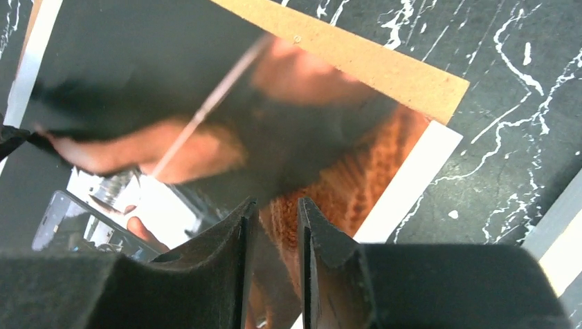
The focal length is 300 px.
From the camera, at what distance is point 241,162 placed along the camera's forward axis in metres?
0.190

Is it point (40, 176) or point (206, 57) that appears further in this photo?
point (40, 176)

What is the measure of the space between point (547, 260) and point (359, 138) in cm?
10.4

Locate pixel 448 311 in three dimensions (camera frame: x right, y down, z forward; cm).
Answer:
(1.6, 1.5, 2.9)

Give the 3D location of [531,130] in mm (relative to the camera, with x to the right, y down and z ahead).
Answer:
(122, -17, 150)

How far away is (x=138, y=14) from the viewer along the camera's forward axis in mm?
209

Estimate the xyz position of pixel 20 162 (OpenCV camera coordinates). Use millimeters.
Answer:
(-223, -1, 245)

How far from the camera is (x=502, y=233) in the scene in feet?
0.508

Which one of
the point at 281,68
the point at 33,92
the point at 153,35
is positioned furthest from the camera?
the point at 33,92

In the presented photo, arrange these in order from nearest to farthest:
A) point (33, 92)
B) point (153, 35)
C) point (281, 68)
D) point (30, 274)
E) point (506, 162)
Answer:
point (30, 274), point (506, 162), point (281, 68), point (153, 35), point (33, 92)

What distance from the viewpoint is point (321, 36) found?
176mm

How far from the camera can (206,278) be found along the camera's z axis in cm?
6.0

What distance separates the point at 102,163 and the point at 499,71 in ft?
0.854

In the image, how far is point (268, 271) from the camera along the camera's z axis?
188 millimetres

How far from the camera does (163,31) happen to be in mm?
204

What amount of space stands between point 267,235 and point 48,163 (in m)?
0.191

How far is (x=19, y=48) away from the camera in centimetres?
24.4

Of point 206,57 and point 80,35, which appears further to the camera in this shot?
point 80,35

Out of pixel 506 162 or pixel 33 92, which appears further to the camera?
pixel 33 92

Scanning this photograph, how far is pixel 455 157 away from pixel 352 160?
54 millimetres

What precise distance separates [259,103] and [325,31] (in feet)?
0.187

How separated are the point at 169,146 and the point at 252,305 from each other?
0.119 m

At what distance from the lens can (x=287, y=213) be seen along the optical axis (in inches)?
7.20
